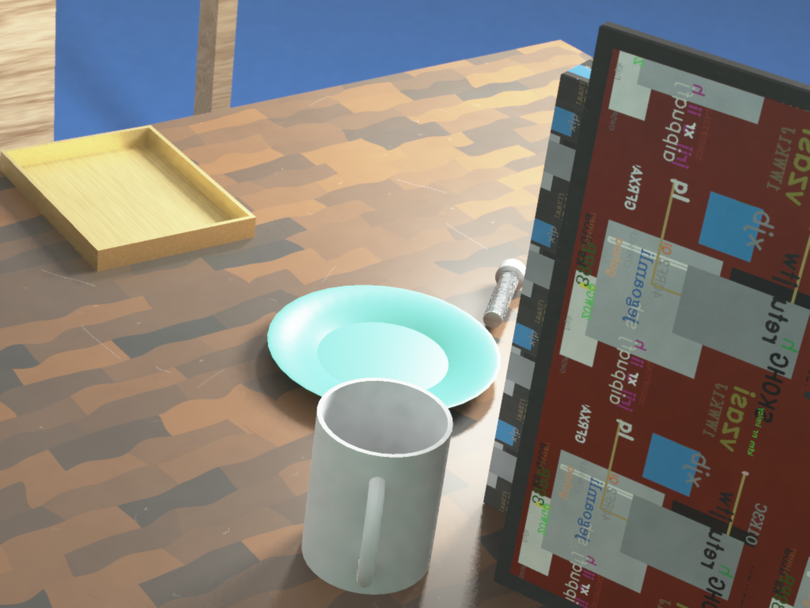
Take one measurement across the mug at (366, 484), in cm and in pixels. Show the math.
Actual size ≈ 8.2 cm
Endpoints: (309, 475), (440, 497)
Size in the image = √((440 - 309)² + (497 - 475)²) = 133 px
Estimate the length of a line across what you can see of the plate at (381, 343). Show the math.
Actual size ≈ 17.6 cm
Endpoints: (268, 333), (499, 354)
Size in the image = √((499 - 268)² + (354 - 333)²) = 232 px
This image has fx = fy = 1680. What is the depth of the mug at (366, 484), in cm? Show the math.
Depth = focal length · actual size / size in the image = 1680 · 8.2 / 133 = 103.6 cm
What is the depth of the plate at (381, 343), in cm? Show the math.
Depth = focal length · actual size / size in the image = 1680 · 17.6 / 232 = 127.4 cm
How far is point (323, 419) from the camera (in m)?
1.02
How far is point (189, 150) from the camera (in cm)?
154.7
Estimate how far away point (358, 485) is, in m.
1.01
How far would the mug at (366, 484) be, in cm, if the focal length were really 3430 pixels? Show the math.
Depth = focal length · actual size / size in the image = 3430 · 8.2 / 133 = 211.5 cm
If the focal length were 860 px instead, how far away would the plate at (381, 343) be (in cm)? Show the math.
Depth = focal length · actual size / size in the image = 860 · 17.6 / 232 = 65.2 cm
